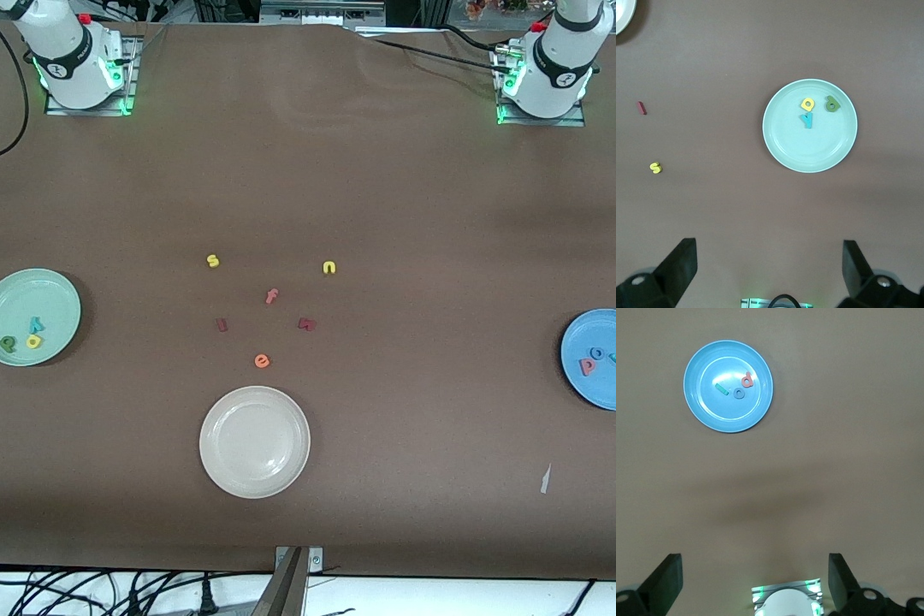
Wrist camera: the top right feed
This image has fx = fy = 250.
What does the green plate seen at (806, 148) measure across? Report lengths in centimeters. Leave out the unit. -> 20.0
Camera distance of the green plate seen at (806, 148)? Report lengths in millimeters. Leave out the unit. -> 555
